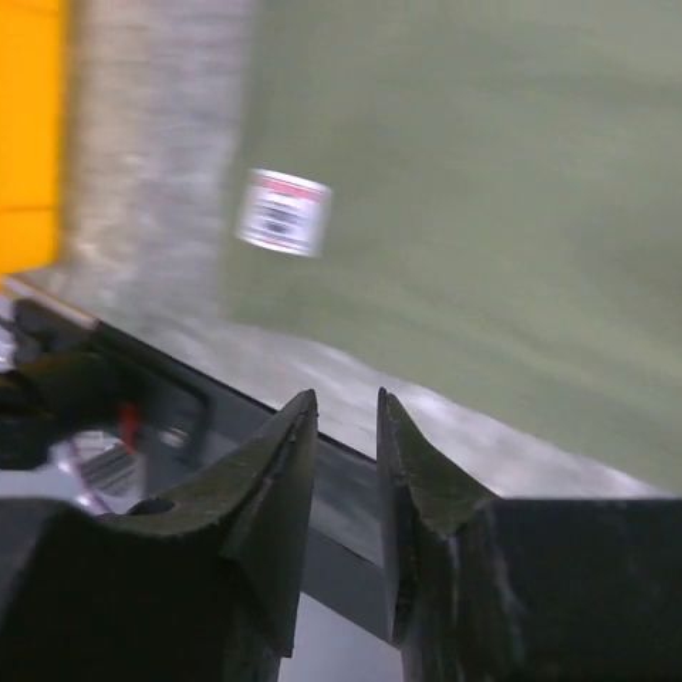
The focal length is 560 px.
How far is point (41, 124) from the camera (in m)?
0.37
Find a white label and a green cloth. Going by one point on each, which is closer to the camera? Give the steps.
White label: at (286, 213), depth ≈ 32.3 cm
Green cloth: at (567, 242), depth ≈ 26.0 cm
Compare the depths: 26.0 < 32.3
Closer: green cloth
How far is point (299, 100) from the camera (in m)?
0.30
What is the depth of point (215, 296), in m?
0.36
